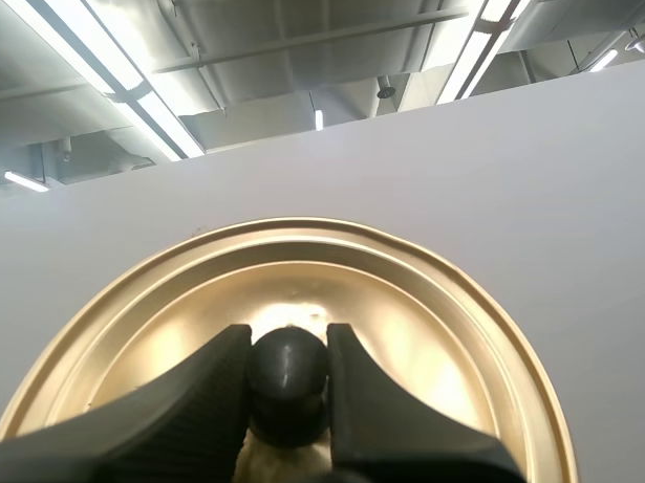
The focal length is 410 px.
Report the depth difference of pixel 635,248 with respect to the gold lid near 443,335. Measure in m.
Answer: 0.20
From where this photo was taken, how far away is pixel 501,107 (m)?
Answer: 0.45
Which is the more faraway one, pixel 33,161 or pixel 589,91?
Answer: pixel 33,161
